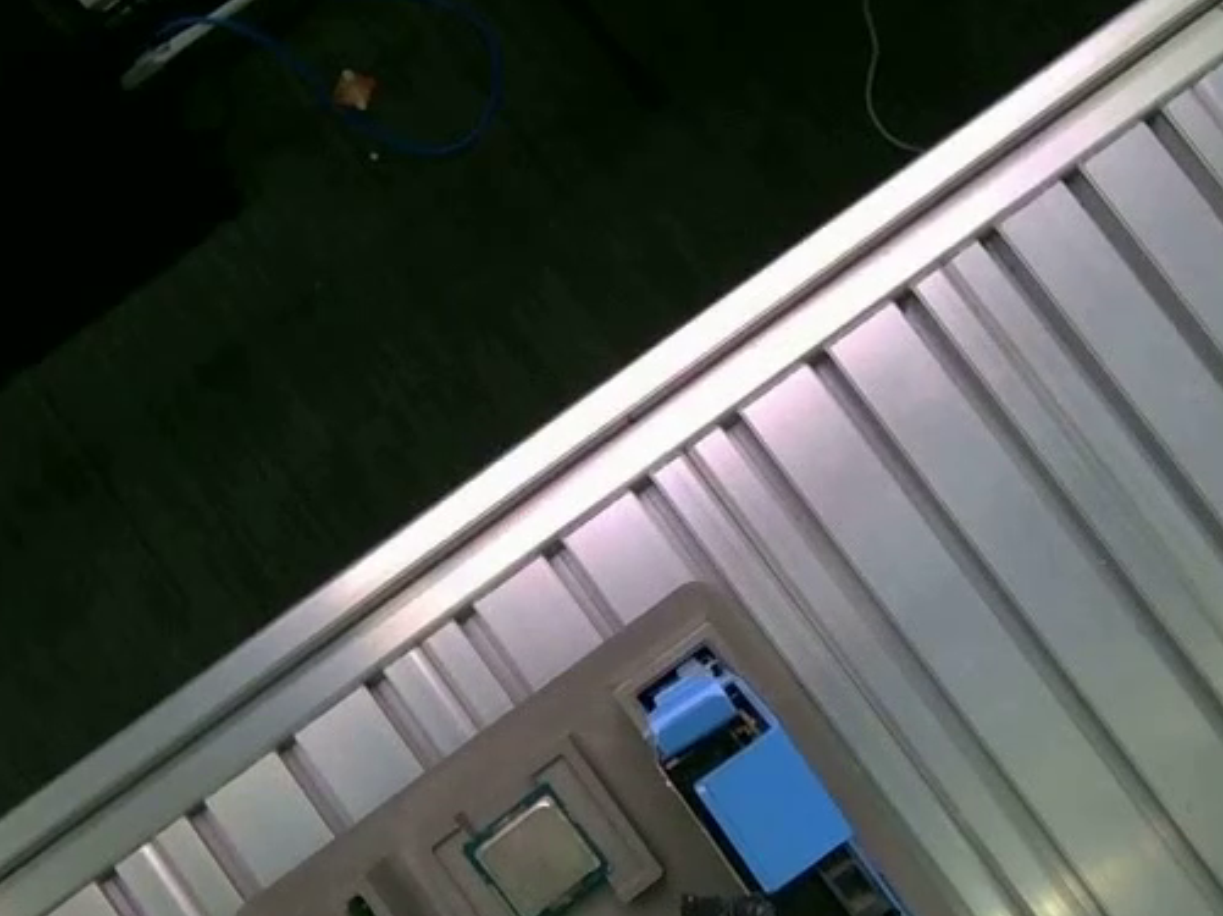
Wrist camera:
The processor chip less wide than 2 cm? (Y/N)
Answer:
N
